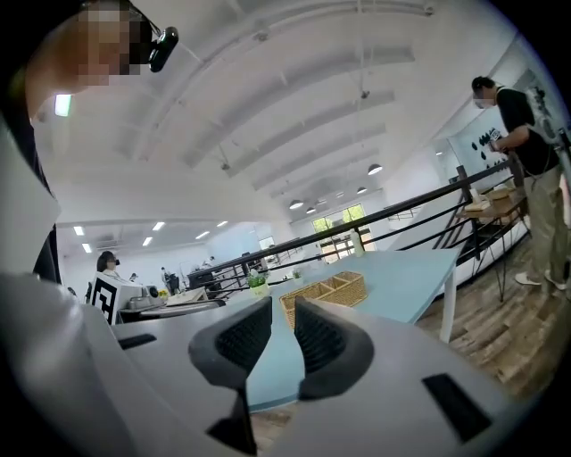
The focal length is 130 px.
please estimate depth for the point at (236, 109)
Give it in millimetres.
That's 1975 millimetres.

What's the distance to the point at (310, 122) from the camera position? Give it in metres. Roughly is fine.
Close to 2.97 metres.

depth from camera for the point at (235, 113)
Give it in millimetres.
2054 millimetres from the camera.

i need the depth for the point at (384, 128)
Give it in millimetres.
Looks like 3387 millimetres.

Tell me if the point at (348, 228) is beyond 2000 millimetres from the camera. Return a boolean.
false

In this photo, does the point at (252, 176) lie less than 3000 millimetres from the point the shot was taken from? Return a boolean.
false

